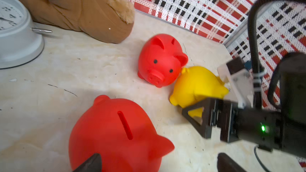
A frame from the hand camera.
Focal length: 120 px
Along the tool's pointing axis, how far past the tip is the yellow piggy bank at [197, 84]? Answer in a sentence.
Depth-wise, along the approach, the yellow piggy bank at [197, 84] lies in front of the fingers by 0.180 m.

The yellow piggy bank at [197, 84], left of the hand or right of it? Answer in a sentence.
To grasp the yellow piggy bank at [197, 84], the jaws have to slide right.

